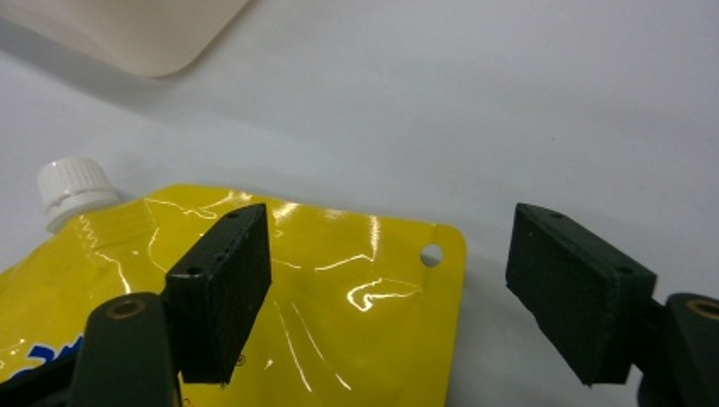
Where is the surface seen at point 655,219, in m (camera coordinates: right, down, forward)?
(0.104, 0.005, 0.128)

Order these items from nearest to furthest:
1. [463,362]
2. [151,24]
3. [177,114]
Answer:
[463,362]
[151,24]
[177,114]

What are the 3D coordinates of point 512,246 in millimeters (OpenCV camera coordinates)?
(39, 11, 92)

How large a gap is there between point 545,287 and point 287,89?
0.426ft

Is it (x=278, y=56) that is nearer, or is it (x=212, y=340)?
(x=212, y=340)

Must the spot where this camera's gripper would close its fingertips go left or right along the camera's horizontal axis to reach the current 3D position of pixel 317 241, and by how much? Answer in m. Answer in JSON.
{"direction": "left", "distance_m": 0.023}

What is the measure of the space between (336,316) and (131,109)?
5.20 inches

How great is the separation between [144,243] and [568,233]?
0.124 meters

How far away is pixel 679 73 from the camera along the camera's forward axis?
0.155 m

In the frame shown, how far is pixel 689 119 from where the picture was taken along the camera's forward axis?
0.145 meters

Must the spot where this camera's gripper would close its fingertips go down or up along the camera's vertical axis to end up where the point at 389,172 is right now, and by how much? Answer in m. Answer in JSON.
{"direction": "up", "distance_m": 0.021}

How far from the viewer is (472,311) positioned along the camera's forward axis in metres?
0.118

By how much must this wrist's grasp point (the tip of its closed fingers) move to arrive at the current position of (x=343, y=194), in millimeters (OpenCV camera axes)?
(-15, -12, 26)

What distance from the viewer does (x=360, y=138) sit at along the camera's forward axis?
5.88 inches

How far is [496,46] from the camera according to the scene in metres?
0.167

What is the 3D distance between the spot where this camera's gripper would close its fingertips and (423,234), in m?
0.017

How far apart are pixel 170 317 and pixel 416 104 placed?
12.4cm

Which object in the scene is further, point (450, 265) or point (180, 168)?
point (180, 168)

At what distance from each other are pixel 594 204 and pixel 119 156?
7.33 inches

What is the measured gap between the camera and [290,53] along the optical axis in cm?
17.2

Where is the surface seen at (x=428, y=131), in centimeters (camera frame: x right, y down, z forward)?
(2.8, -3.0, 14.9)

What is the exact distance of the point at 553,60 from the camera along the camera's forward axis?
0.162 m

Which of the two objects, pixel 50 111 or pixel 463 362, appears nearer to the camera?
pixel 463 362

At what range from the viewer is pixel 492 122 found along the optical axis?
0.149 m

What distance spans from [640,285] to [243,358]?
9.9cm

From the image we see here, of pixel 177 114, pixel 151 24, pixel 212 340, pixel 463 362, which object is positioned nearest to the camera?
pixel 212 340

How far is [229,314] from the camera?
7.2 cm
